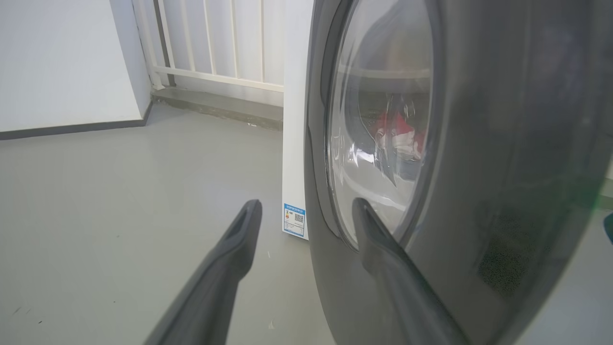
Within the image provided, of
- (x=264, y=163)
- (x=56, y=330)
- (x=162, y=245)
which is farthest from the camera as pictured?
(x=264, y=163)

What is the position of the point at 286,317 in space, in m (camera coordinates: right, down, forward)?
(-0.047, 0.298, 0.518)

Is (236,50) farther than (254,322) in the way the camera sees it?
Yes

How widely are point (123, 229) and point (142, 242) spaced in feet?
0.27

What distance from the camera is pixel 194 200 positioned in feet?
2.56

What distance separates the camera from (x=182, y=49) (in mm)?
1405

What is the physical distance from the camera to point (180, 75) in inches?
60.17

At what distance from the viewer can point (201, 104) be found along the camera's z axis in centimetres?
135.4

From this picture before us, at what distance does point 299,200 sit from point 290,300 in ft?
0.80

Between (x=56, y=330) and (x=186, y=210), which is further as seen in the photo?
(x=186, y=210)

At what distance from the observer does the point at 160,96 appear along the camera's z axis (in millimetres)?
1431

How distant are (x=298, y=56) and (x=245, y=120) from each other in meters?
0.94

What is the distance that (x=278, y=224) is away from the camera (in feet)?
2.43

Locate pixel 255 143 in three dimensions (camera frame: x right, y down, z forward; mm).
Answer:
(-255, -204, 1150)

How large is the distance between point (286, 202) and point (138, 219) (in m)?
0.45

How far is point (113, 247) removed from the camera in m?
0.60

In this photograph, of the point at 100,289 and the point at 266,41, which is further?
the point at 266,41

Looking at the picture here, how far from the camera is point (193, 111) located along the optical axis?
1399 mm

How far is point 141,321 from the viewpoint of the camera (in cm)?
46.7

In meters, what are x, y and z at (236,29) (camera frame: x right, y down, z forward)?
(-0.381, -0.837, 1.238)

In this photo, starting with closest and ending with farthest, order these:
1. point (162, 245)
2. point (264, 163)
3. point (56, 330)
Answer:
1. point (56, 330)
2. point (162, 245)
3. point (264, 163)

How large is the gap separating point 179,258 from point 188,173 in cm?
39.9

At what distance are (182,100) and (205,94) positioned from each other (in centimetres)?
16.8
